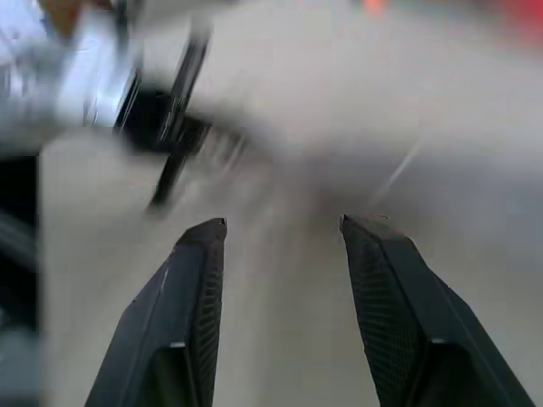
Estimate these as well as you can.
### When you look at this photo, can you tell me which of the two, the point at x=114, y=92 or the point at x=391, y=357, is positioned farther away from the camera that took it?
point at x=114, y=92

### When you look at this photo, can you tell me which of the two, the point at x=13, y=89 or the point at x=437, y=309, is positioned farther away from the camera that took it?
point at x=13, y=89

### When you look at this photo, can you tell me which of the two, the point at x=109, y=82 or the point at x=392, y=376, is positioned farther away from the camera that took it?
point at x=109, y=82

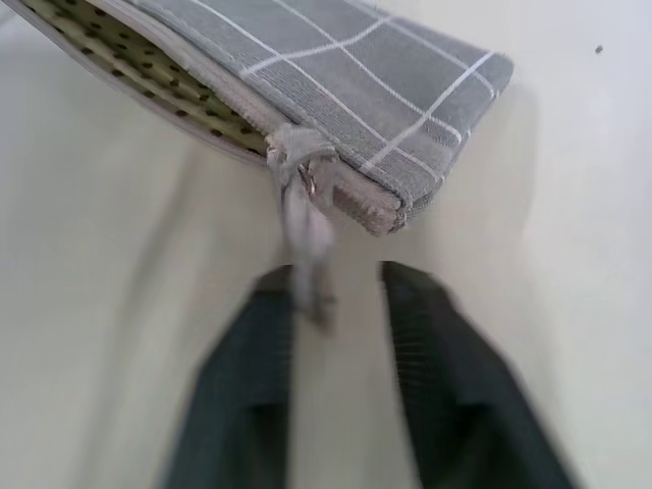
### When you look at this photo, can you tell me which of the two, the point at x=282, y=158 or the point at x=372, y=35, is positioned farther away from the camera that took it?
point at x=372, y=35

### When you look at this photo, can you tell me which of the two, the point at x=520, y=246 or the point at x=166, y=198, is positioned farther away from the camera that took it?
point at x=166, y=198

### When you look at this photo, can you tell me which of the two, the point at x=160, y=304 or the point at x=200, y=91, is positioned farther away from the camera that took it?
point at x=160, y=304

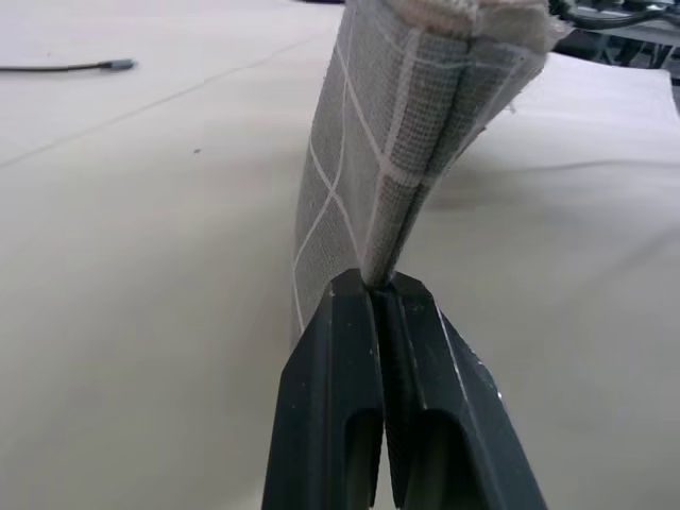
### When you look at this photo, can you tell me which of the two, the point at x=322, y=258 or the point at x=394, y=317, is positioned farther away from the camera that took it?
point at x=322, y=258

### When you look at this photo, can you tell me which of the two, the point at x=193, y=88 or the point at x=395, y=308, is positioned farther away from the camera that took it?
point at x=193, y=88

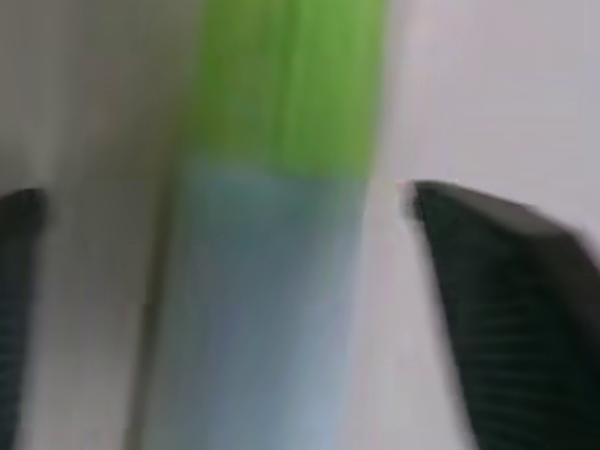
### When you look at this photo, can you tell me which of the two, the point at x=34, y=226 or the point at x=283, y=123, is positioned farther away from the camera that took it?
point at x=283, y=123

### When you look at this photo, can you tell me which of the two, the point at x=583, y=281 or the point at x=154, y=246, is positioned farther away from the camera that took it?
point at x=154, y=246

